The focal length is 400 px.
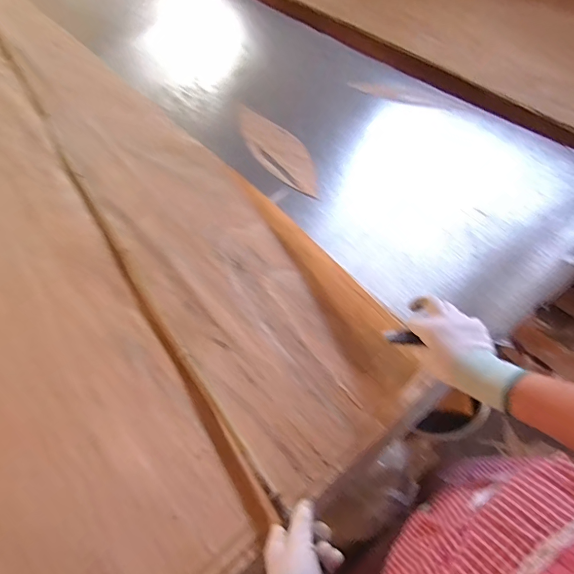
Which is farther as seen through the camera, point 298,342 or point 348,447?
point 298,342

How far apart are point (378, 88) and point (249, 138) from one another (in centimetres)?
39.2

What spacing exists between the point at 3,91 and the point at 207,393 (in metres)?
1.108

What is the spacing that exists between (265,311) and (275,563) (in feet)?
1.169

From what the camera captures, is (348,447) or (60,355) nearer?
(348,447)

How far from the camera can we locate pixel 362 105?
40.13 inches

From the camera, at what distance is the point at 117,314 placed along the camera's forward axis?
2.248ft

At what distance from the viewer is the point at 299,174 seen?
34.19 inches

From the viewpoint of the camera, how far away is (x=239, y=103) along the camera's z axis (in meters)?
1.037

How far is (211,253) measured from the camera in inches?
29.61

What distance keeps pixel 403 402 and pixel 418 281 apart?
22.1 centimetres

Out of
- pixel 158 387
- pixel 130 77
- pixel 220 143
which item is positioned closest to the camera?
pixel 158 387

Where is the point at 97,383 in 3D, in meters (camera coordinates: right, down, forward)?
(-0.297, 0.152, 0.622)

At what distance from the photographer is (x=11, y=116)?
102.6 centimetres

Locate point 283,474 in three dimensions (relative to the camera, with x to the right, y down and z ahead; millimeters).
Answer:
(-5, 257, 543)

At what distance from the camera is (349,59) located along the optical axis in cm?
108.4

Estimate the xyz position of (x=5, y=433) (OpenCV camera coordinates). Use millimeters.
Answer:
(-428, 223, 603)

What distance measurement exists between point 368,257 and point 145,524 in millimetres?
542

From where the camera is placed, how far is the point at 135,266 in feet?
2.392

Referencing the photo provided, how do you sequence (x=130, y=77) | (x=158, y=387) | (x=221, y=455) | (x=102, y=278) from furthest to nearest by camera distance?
(x=130, y=77)
(x=102, y=278)
(x=158, y=387)
(x=221, y=455)

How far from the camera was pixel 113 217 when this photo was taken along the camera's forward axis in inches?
31.69

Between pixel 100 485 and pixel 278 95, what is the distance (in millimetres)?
963

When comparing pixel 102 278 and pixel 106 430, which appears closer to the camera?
pixel 106 430
